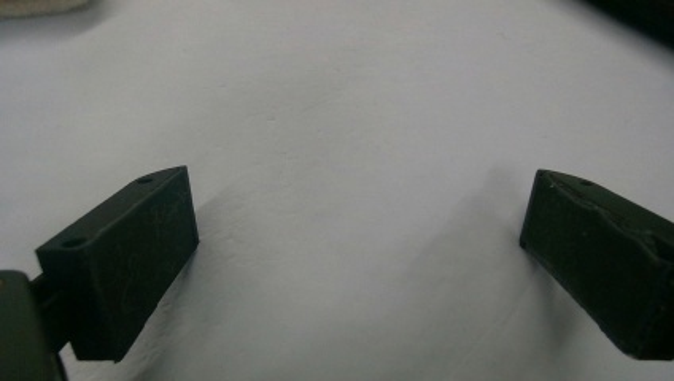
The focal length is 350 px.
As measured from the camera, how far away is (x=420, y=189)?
0.347 feet

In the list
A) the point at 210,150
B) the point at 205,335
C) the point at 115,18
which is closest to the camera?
the point at 205,335

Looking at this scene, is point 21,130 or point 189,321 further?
point 21,130

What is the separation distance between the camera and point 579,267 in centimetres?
6.9

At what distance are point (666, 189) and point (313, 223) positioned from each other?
112mm

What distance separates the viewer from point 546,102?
0.121 meters

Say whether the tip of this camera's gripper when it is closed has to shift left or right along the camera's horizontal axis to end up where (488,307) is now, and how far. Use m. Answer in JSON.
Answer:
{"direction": "right", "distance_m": 0.031}

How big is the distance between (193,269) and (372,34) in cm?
10.4

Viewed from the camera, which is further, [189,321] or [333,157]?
[333,157]

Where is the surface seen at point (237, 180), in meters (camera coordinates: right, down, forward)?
(-0.030, -0.003, 0.106)

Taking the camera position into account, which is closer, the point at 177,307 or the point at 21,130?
the point at 177,307

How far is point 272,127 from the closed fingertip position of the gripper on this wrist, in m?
0.039

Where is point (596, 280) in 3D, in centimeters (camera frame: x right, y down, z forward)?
(4.9, 1.7, 6.5)

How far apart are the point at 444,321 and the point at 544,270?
0.033 metres

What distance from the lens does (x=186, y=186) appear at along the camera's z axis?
3.29 inches

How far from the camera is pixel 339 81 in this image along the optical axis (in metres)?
0.122

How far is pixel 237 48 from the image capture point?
0.416 ft

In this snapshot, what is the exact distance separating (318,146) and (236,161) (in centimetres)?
2.6

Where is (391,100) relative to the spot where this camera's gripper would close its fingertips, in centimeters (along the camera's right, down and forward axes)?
(0.9, -3.3, 0.8)

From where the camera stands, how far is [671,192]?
0.108 meters

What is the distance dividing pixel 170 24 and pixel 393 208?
109 millimetres

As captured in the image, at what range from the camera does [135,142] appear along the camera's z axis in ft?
0.361

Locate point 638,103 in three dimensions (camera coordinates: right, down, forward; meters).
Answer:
(0.107, -0.031, 0.122)

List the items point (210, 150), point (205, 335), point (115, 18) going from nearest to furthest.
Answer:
1. point (205, 335)
2. point (210, 150)
3. point (115, 18)

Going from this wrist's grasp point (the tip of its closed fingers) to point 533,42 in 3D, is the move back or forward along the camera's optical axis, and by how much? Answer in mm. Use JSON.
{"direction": "forward", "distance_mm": 21}

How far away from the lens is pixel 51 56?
0.404 feet

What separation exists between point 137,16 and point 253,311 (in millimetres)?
121
